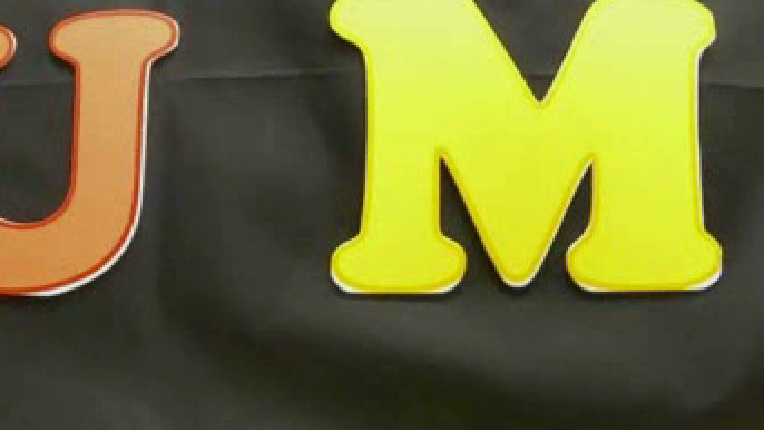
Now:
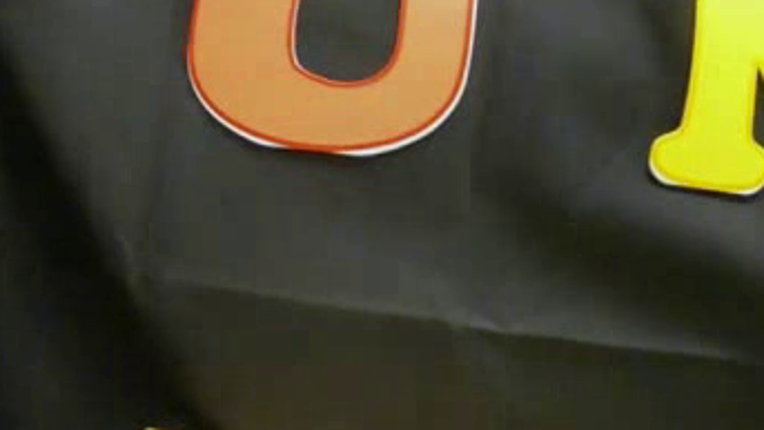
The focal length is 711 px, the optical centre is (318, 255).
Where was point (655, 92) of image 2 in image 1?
[333, 197]
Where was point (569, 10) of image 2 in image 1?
[241, 120]
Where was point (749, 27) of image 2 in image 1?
[427, 113]
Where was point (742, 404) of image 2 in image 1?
out of view
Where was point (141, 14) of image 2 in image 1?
out of view
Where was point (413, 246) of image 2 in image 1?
[105, 376]
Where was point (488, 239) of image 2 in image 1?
[176, 364]
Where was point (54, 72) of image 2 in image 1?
out of view
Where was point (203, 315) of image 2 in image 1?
out of view
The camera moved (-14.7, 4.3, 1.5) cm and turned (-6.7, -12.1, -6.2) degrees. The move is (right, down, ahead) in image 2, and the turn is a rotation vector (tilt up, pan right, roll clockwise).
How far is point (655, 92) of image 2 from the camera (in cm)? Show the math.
In image 1: (333, 197)
Lens distortion: too large to triangulate
Depth ≈ 54.4 cm
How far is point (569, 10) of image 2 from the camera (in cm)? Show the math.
In image 1: (241, 120)
Lens distortion: too large to triangulate
Depth ≈ 55.9 cm
